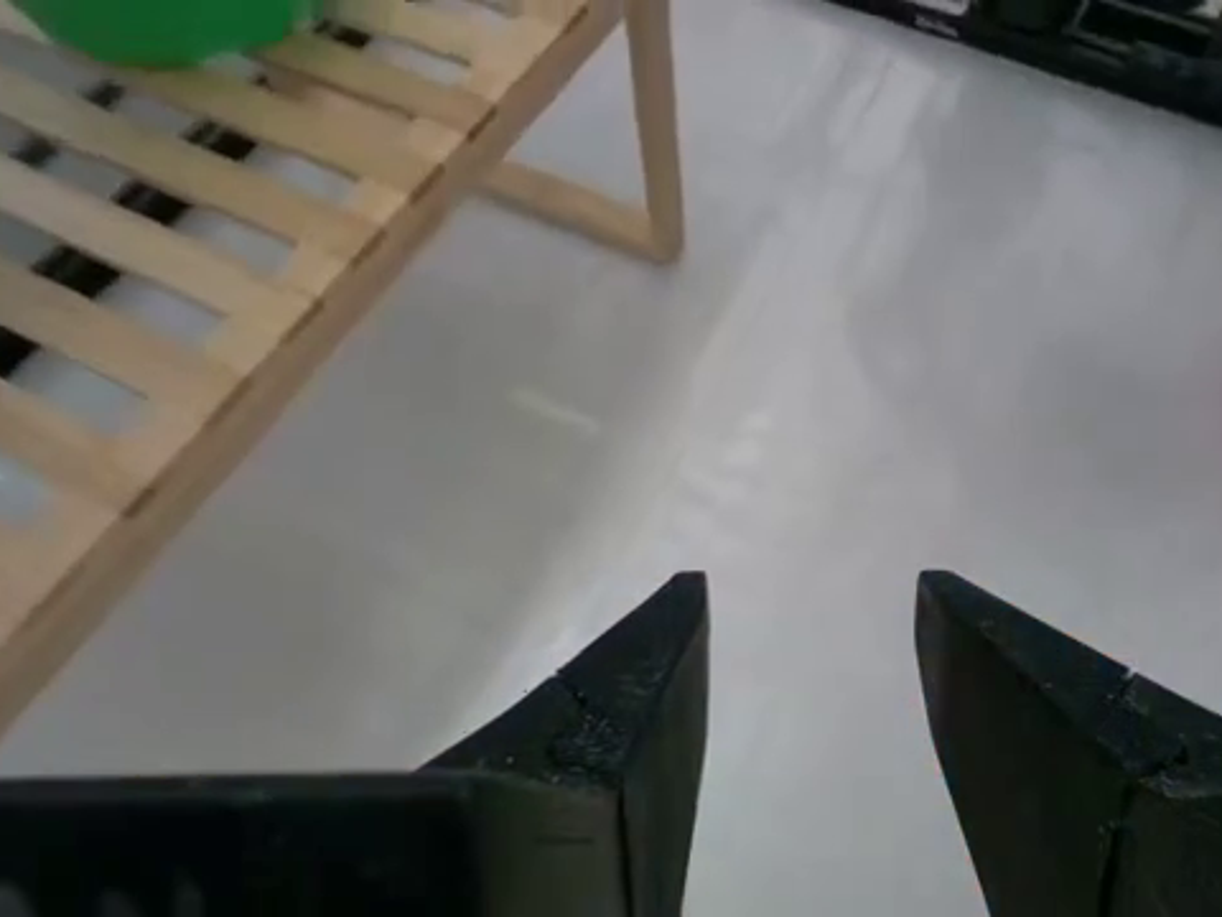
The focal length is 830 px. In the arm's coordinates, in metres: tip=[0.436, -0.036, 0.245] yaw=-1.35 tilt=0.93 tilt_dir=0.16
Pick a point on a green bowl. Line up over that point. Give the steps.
Green bowl: at (174, 42)
Where the gripper would land: (714, 869)
Offset right in the image ≈ -0.174 m
Offset up in the image ≈ 0.193 m
Image right, in the arm's axes = (cos(yaw), sin(yaw)) = (cos(-1.35), sin(-1.35)) = (0.219, -0.976)
Image up, in the arm's axes = (-sin(yaw), cos(yaw)) = (0.976, 0.219)
Move = offset right × image right + offset up × image up = -0.174 × (0.219, -0.976) + 0.193 × (0.976, 0.219) = (0.150, 0.212) m
New position = tip + move = (0.436, -0.036) + (0.150, 0.212) = (0.586, 0.176) m
Length of the move = √(0.150² + 0.212²) = 0.260 m
Lined up before the move (within 0.02 m)? 0.260 ≥ 0.02, so no
